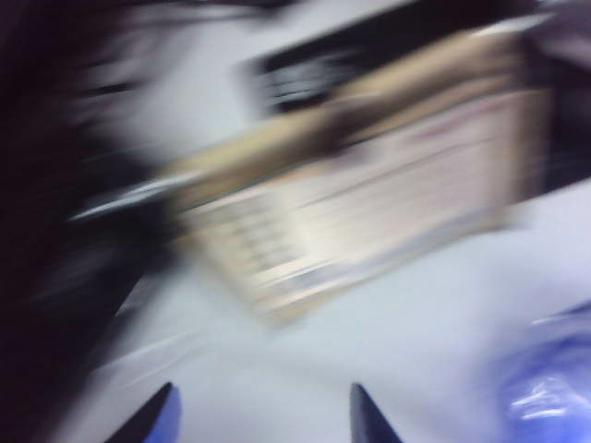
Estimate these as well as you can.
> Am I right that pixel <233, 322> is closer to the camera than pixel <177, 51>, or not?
yes
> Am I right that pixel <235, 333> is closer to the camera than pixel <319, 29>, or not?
yes
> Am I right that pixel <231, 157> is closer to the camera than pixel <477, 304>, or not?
yes
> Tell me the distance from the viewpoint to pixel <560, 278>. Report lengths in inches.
around 11 inches
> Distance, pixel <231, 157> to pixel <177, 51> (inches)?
around 10 inches
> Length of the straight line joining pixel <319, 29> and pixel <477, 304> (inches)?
around 11 inches
